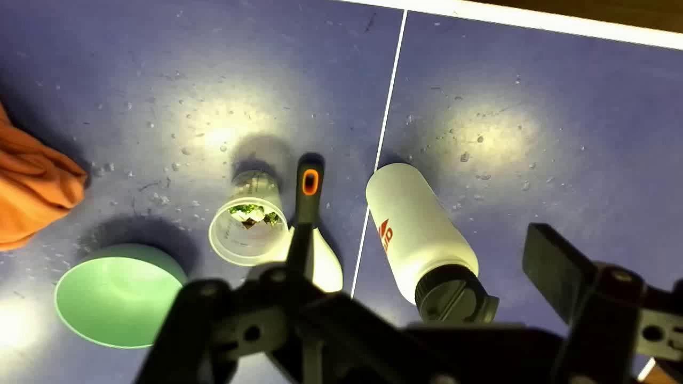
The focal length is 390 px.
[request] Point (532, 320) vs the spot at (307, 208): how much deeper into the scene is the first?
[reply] 23.7 centimeters.
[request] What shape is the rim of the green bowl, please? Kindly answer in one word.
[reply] Round
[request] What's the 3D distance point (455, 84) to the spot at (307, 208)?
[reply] 26.5 centimeters.
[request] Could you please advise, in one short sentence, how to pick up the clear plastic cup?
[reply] Grip it gently around its sides and keep it steady so that its contents don't spill.
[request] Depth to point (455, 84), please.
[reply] 52.6 centimeters.
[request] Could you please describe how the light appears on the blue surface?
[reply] Bright, patchy glare spots
